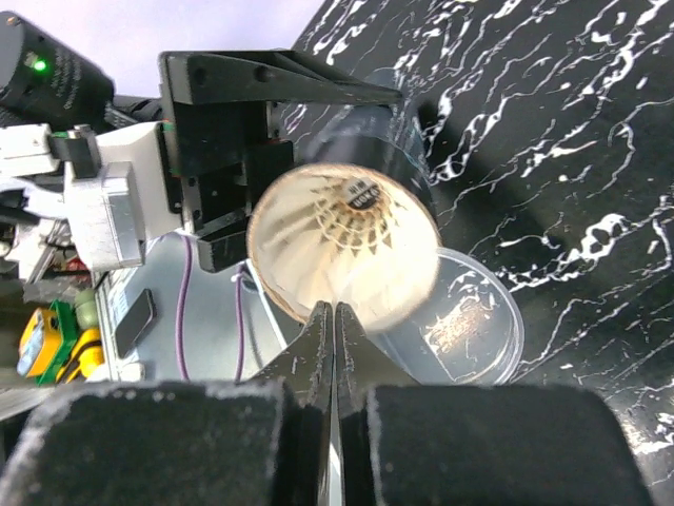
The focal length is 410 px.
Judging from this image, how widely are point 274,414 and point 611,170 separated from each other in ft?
1.298

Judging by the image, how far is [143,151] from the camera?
0.678 feet

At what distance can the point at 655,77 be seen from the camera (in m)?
0.336

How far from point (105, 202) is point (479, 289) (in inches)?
12.86

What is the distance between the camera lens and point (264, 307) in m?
0.579

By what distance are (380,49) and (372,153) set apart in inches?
18.07

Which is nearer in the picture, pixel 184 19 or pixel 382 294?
pixel 382 294

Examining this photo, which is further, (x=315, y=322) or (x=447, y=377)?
(x=447, y=377)

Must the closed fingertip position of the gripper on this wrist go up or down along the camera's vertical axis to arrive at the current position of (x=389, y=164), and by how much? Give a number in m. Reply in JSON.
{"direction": "up", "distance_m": 0.051}

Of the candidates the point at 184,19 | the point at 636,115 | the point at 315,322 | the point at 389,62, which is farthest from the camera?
the point at 184,19

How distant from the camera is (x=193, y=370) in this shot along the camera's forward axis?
65.4cm

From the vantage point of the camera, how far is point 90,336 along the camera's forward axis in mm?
1810

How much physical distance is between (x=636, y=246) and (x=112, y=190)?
36.3cm

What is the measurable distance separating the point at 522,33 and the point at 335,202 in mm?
374

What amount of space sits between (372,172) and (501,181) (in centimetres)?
31.4

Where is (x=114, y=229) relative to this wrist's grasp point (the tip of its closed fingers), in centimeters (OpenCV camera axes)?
(-9.6, -3.1, 2.7)

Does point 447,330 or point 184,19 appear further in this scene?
point 184,19

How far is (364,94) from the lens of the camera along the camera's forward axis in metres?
0.229

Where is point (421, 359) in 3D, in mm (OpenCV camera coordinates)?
(82, 105, 421)

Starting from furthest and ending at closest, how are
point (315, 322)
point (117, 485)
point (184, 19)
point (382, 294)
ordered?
point (184, 19) → point (382, 294) → point (315, 322) → point (117, 485)

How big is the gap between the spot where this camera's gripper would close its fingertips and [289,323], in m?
0.404

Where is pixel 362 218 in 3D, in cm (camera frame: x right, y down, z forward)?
(0.9, -1.6, 17.1)

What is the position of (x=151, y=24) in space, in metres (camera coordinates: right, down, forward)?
(-0.274, -0.336, 0.589)

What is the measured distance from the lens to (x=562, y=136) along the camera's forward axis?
374mm

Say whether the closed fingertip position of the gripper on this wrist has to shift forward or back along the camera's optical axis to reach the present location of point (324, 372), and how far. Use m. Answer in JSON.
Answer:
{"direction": "back", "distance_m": 0.065}

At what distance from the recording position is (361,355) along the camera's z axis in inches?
3.68

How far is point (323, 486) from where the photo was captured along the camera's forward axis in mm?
72
